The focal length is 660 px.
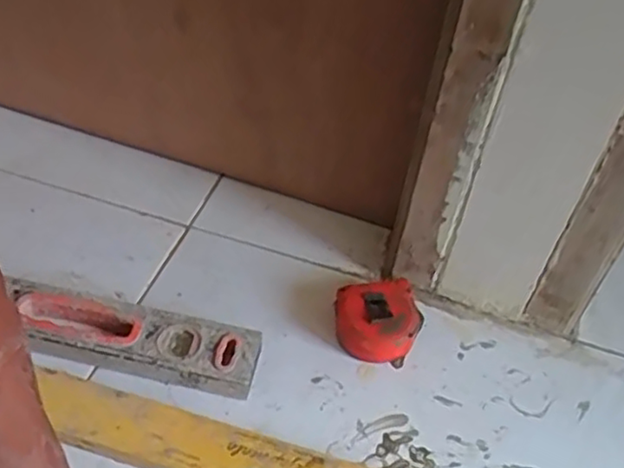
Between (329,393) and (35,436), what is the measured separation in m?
0.276

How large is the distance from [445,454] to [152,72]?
48.6 centimetres

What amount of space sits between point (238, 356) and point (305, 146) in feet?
0.833

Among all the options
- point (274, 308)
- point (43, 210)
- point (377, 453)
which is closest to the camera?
point (377, 453)

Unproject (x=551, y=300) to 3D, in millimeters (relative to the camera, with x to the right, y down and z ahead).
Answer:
(223, 62, 637)

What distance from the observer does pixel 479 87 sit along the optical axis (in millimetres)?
511

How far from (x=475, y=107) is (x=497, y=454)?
0.287m

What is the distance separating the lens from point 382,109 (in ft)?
2.111

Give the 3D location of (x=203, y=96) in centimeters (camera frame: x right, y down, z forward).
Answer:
(-12.0, -15.1, 72.3)

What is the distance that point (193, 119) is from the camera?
0.746 metres

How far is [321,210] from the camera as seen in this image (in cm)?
75.5

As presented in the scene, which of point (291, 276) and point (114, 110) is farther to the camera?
point (114, 110)

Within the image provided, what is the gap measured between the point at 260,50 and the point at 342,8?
4.17 inches

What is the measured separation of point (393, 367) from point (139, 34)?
0.428 metres

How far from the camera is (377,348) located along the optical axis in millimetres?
596

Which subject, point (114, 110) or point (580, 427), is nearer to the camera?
point (580, 427)

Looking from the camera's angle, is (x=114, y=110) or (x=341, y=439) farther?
(x=114, y=110)

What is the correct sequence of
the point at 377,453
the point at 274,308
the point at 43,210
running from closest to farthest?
the point at 377,453 → the point at 274,308 → the point at 43,210

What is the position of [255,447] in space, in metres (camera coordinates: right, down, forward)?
(-0.046, 0.171, 0.527)

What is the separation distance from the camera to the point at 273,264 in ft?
2.276

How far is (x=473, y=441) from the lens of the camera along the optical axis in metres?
0.574

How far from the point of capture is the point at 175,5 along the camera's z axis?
2.160 ft

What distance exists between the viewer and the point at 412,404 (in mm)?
591
